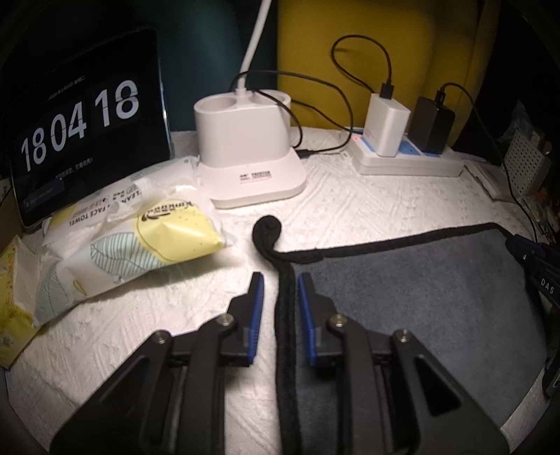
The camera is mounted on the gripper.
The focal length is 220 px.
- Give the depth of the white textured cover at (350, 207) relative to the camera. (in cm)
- around 18 centimetres
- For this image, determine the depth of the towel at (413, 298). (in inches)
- around 5 inches
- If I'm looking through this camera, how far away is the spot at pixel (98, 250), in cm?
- around 9 centimetres
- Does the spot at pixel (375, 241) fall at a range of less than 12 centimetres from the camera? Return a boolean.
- false
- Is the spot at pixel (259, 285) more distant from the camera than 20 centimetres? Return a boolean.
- false
